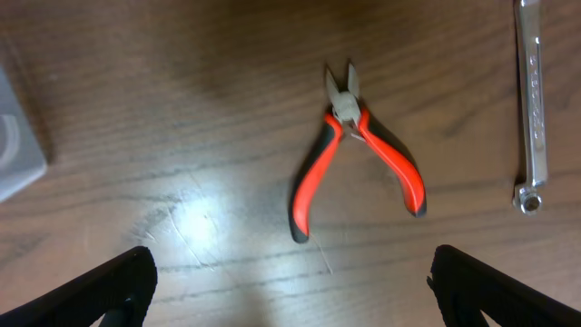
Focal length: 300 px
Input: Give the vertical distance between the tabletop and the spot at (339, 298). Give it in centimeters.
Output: It's 0.0 centimetres up.
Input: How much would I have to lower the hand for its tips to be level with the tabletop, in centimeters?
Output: The drop is 9.2 centimetres.
